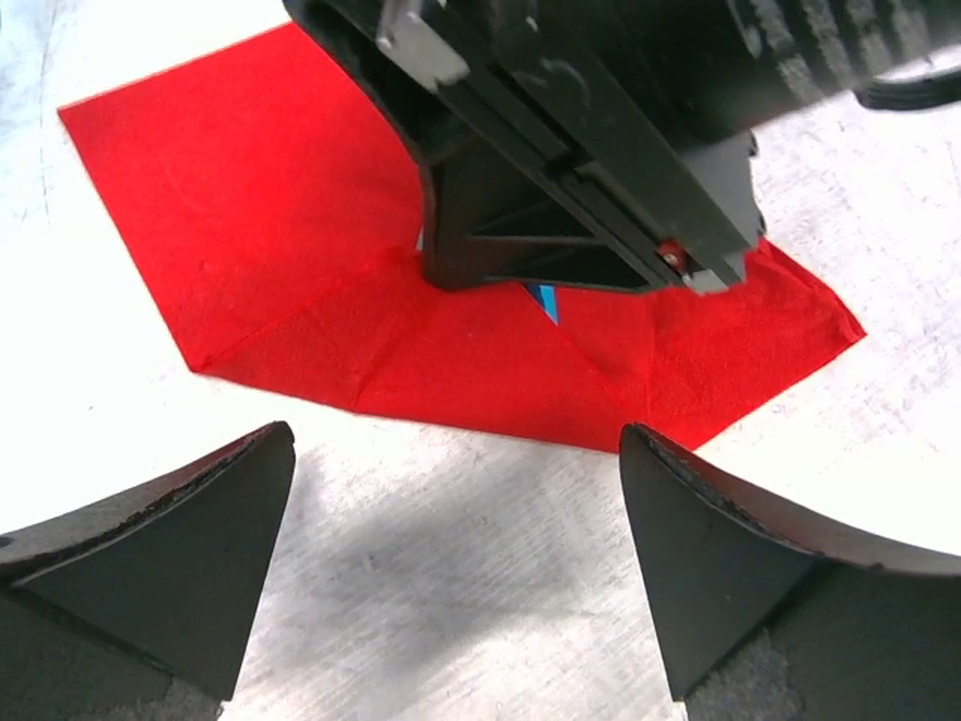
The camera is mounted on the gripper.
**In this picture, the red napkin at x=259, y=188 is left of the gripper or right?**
Left

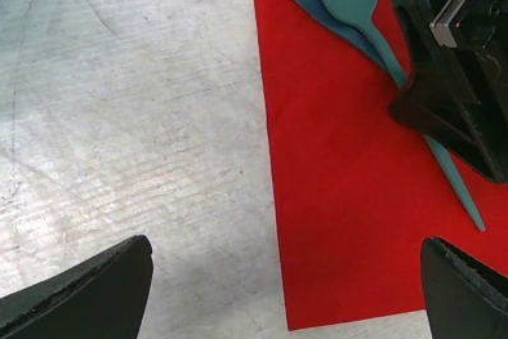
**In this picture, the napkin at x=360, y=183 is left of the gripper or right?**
Right

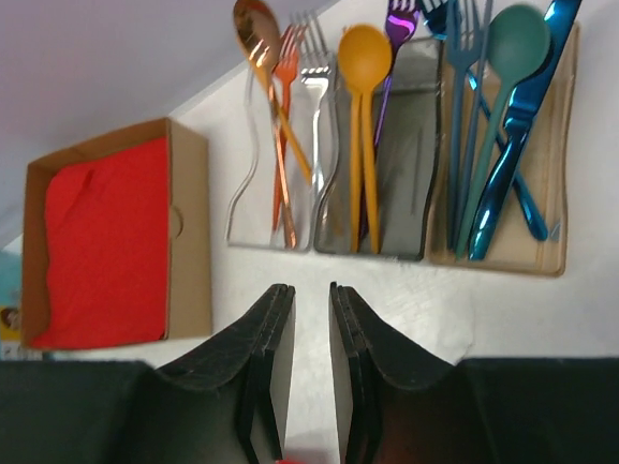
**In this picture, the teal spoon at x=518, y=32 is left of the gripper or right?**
Right

